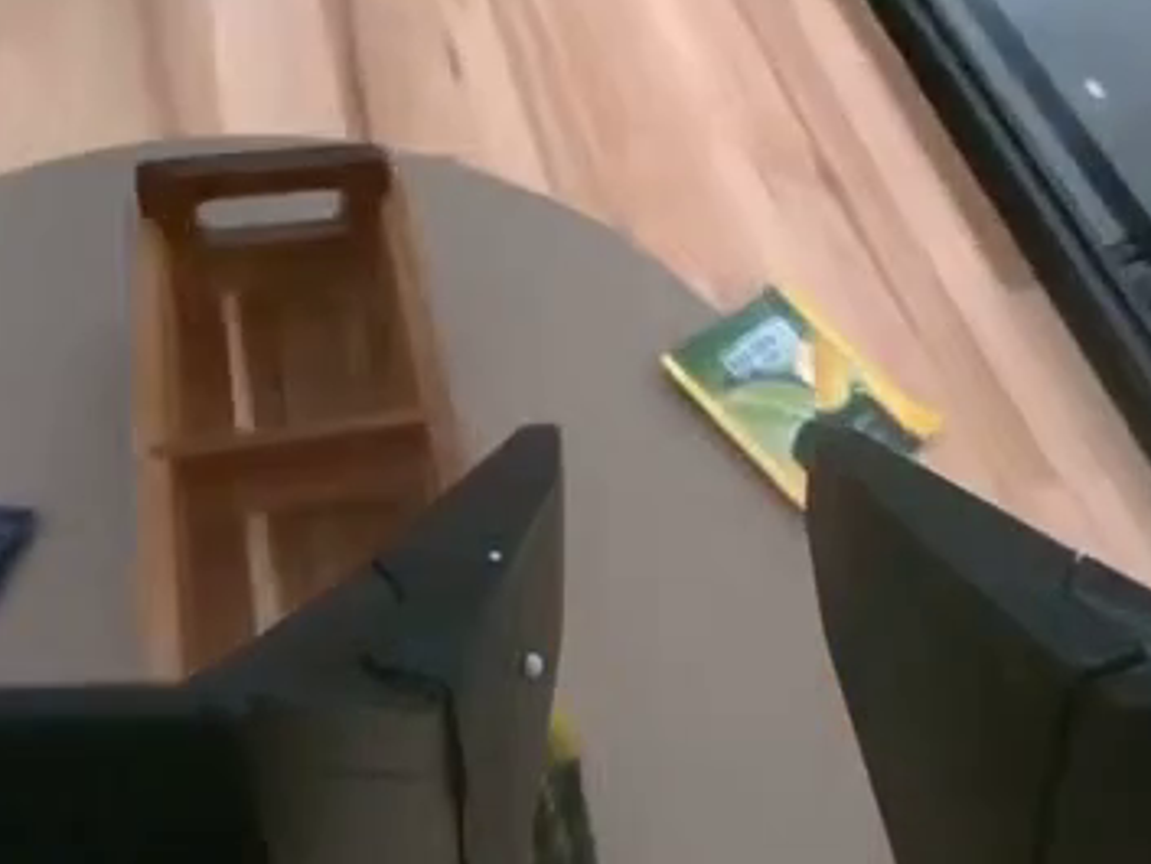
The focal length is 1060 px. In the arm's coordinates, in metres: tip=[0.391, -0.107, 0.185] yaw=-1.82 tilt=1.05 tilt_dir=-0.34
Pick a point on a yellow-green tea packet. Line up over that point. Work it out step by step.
Yellow-green tea packet: pixel (771, 366)
Where the gripper would land: (515, 858)
Gap right in the image ≈ 0.077 m
Gap up in the image ≈ 0.149 m
Image right, in the arm's axes = (cos(yaw), sin(yaw)) = (cos(-1.82), sin(-1.82)) = (-0.247, -0.969)
Image up, in the arm's axes = (-sin(yaw), cos(yaw)) = (0.969, -0.247)
Move = gap right × image right + gap up × image up = 0.077 × (-0.247, -0.969) + 0.149 × (0.969, -0.247) = (0.125, -0.111) m
New position = tip + move = (0.391, -0.107) + (0.125, -0.111) = (0.516, -0.218) m
Length of the move = √(0.125² + (-0.111)²) = 0.167 m
Lined up before the move (within 0.02 m)? 0.167 ≥ 0.02, so no
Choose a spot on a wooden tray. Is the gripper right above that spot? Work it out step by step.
Wooden tray: pixel (291, 383)
Where the gripper would land: (515, 858)
Gap right in the image ≈ -0.076 m
Gap up in the image ≈ 0.123 m
Image right, in the arm's axes = (cos(yaw), sin(yaw)) = (cos(-1.82), sin(-1.82)) = (-0.247, -0.969)
Image up, in the arm's axes = (-sin(yaw), cos(yaw)) = (0.969, -0.247)
Move = gap right × image right + gap up × image up = -0.076 × (-0.247, -0.969) + 0.123 × (0.969, -0.247) = (0.138, 0.043) m
New position = tip + move = (0.391, -0.107) + (0.138, 0.043) = (0.529, -0.064) m
Length of the move = √(0.138² + 0.043²) = 0.145 m
Lined up (within 0.02 m)? 0.145 ≥ 0.02, so no
